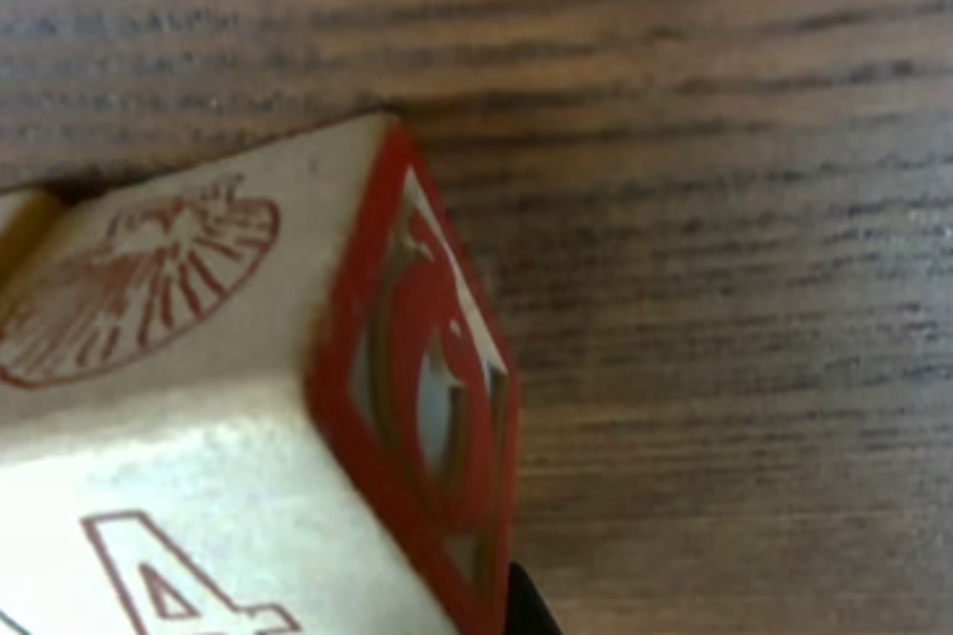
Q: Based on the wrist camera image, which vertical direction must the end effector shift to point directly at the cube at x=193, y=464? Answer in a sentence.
Judging by the wrist camera, the tool tip reaches alignment with the cube at x=193, y=464 by moving up.
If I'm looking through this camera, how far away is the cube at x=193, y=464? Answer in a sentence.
The camera depth at the cube at x=193, y=464 is 45 mm.
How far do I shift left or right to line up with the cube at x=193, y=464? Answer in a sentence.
In the left-right direction, the cube at x=193, y=464 is displaced from the claw by 15 mm to the left.
